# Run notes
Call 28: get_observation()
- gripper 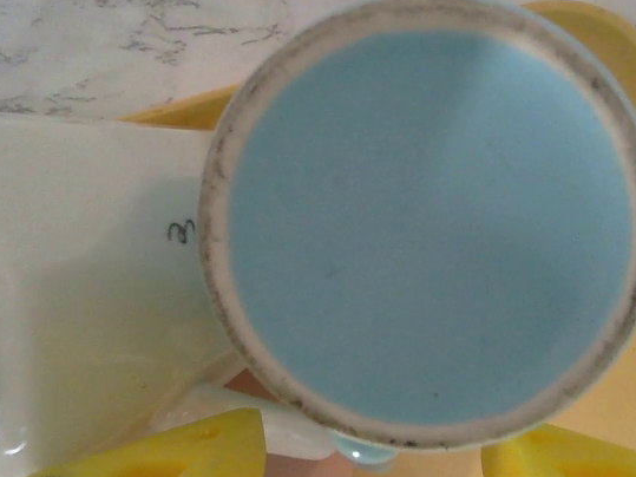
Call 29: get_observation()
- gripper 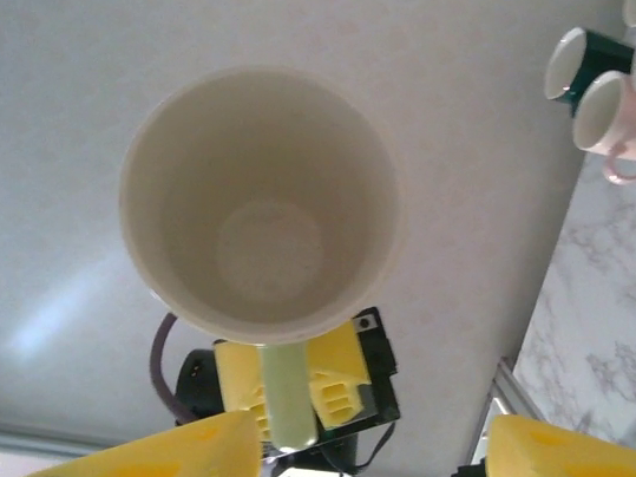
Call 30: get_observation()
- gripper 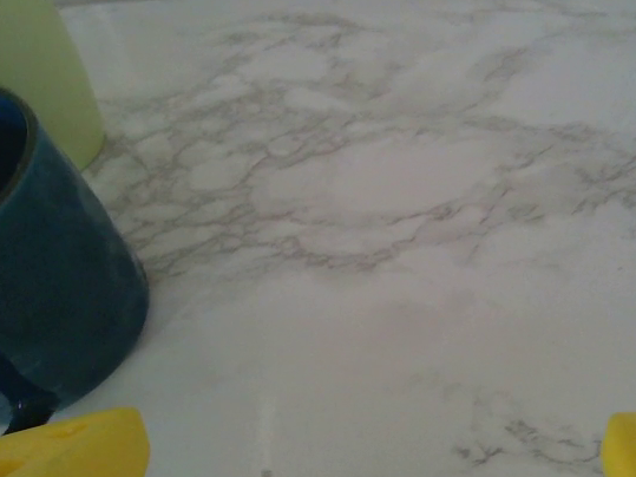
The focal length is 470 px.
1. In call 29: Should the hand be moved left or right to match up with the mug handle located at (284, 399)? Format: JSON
{"result": "left"}
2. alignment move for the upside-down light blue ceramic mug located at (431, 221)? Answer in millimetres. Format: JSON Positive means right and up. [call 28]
{"right_mm": 7, "up_mm": 51}
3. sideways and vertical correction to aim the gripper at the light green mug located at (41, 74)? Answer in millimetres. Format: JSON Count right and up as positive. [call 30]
{"right_mm": -145, "up_mm": 60}
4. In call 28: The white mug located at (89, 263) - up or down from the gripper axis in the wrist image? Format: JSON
{"result": "up"}
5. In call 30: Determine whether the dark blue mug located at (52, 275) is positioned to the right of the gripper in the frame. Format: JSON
{"result": false}
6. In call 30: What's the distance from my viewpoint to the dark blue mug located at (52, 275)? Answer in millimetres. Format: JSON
{"result_mm": 136}
